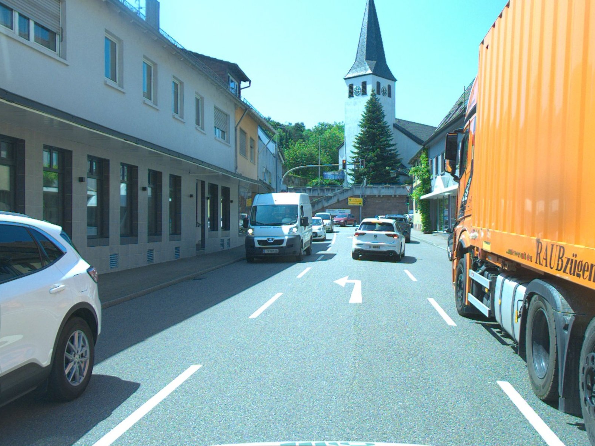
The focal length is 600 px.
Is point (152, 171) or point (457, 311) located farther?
point (152, 171)

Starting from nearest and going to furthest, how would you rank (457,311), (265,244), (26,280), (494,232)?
(26,280), (494,232), (457,311), (265,244)

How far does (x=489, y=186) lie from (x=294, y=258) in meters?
15.1

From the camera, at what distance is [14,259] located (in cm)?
458

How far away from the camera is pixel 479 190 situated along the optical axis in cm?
876

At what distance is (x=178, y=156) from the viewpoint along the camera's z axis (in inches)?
686

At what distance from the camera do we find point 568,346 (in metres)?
4.81

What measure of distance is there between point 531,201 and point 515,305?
52.9 inches

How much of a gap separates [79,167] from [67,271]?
967 centimetres

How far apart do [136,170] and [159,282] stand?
4.77 meters

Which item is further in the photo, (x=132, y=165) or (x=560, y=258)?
(x=132, y=165)

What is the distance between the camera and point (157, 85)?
1929 centimetres

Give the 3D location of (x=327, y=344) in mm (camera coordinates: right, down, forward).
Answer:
(357, 1403, 7263)

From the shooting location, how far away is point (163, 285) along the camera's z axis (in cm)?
1396

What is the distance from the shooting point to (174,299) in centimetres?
1208

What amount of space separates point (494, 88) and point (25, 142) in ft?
30.2

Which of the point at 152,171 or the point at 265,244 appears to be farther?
the point at 265,244

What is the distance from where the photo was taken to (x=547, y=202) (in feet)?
17.9

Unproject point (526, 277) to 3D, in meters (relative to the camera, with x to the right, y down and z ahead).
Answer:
(2.63, 0.60, 6.91)

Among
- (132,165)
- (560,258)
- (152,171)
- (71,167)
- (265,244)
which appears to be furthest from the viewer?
(265,244)

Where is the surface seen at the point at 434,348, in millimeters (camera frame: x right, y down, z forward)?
(1604, 1410, 7058)

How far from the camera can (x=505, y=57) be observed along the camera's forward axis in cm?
725

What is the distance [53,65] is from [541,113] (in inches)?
431
